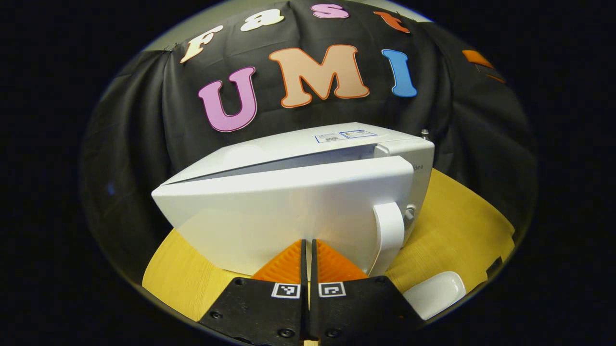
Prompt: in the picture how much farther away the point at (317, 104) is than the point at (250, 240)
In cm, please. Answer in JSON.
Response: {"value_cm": 39.3}

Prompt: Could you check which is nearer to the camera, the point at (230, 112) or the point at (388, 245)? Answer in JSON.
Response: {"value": "point at (388, 245)"}

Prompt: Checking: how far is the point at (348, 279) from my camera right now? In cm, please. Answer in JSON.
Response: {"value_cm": 7.6}

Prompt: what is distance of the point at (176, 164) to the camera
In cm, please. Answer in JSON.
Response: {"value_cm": 61.0}

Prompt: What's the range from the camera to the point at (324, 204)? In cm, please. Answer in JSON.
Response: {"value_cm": 11.8}

